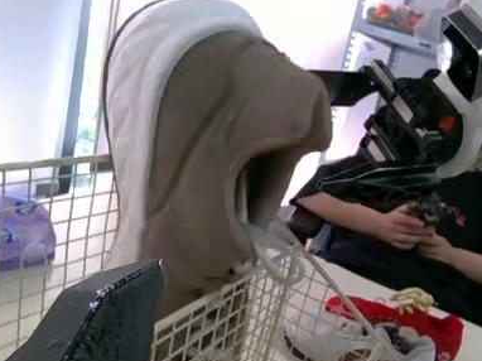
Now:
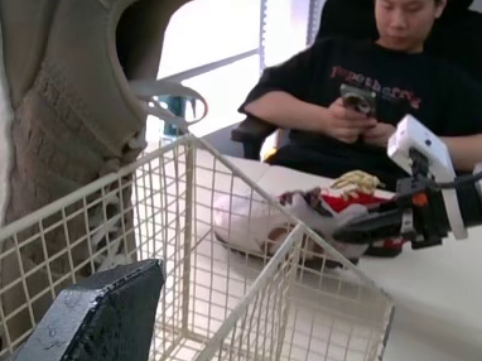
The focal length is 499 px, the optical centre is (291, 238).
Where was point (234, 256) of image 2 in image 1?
[289, 348]
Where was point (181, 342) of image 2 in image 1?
out of view
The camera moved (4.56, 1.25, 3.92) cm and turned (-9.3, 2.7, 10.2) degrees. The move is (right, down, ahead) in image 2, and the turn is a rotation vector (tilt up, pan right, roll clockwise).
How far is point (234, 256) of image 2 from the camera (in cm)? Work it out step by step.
In image 1: (289, 348)
Lens distortion: small
Corrected for the turn = (289, 348) rotated by (9.3, -2.7, -10.2) degrees = (278, 266)
Parallax in x = 278 - 234 = 44 px
Pixels from centre = 278 - 291 = -13 px
Depth = (focal length × move right - pixels from centre × move ahead) / parallax = (499 × 4.56 - (-13) × 3.92) / 44 = (2275.44 - (-50.96)) / 44 = 2326.4 / 44 = 52.9 cm
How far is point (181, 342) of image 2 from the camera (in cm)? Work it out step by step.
In image 1: out of view, so can't triangulate
Depth by eye ≈ 37.9 cm
